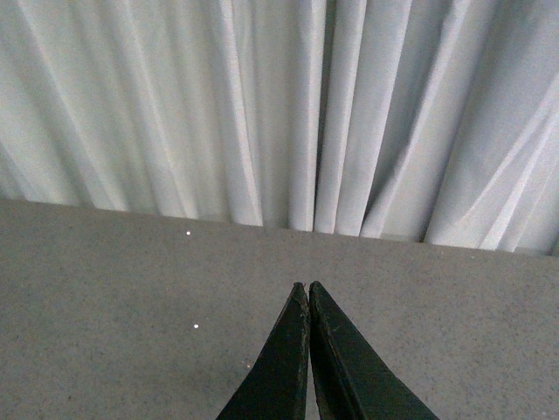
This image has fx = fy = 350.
Question: How far apart are pixel (439, 386) and pixel (463, 253) in real space, point to point? A rough figure will do.
Answer: 23cm

Question: How far apart are pixel (534, 96) and pixel (87, 202) in real space, point to point? A rough figure will do.
Answer: 71cm

Question: How far apart are pixel (300, 138) and pixel (409, 258) in real space, point to point? A rough figure will do.
Answer: 24cm

Question: Please tell me the depth of pixel (439, 386) as seen from the camera. A rough figure will do.
Answer: 35cm

Question: Is the distance from the camera to pixel (409, 258) greater than the distance to pixel (87, 202)?
Answer: no

Question: How far from the camera would you say pixel (463, 253) is? A rough figure will do.
Answer: 52cm

